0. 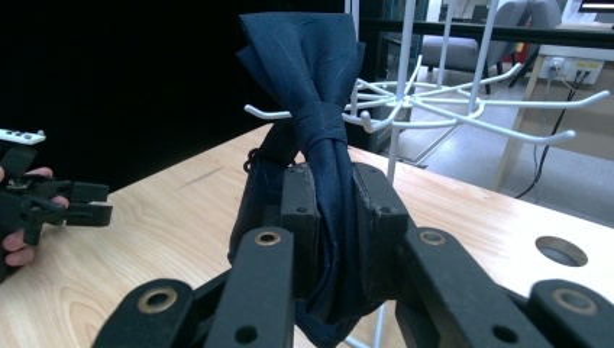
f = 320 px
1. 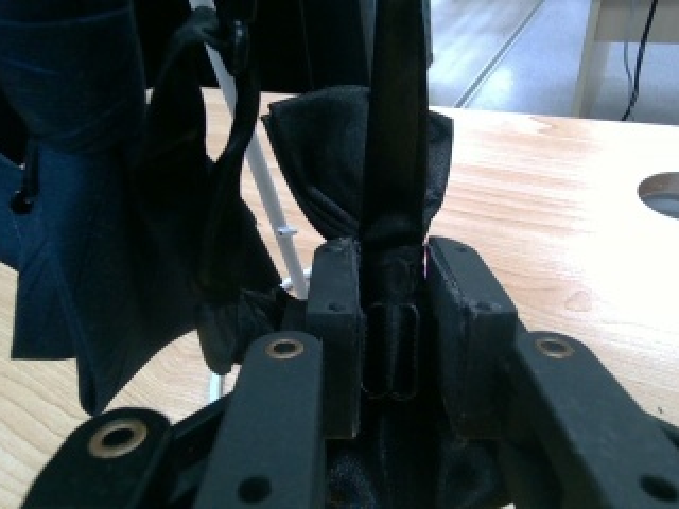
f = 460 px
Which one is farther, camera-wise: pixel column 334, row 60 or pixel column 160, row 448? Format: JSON {"answer": "pixel column 334, row 60"}
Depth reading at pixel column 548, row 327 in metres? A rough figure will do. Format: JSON {"answer_m": 0.2}
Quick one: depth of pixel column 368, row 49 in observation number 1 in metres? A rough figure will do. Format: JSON {"answer_m": 1.4}
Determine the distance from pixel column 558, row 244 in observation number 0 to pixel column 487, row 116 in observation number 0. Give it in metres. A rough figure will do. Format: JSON {"answer_m": 2.3}
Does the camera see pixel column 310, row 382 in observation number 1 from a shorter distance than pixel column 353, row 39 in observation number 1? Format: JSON {"answer": true}
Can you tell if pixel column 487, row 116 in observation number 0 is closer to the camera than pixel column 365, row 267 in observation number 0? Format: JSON {"answer": false}
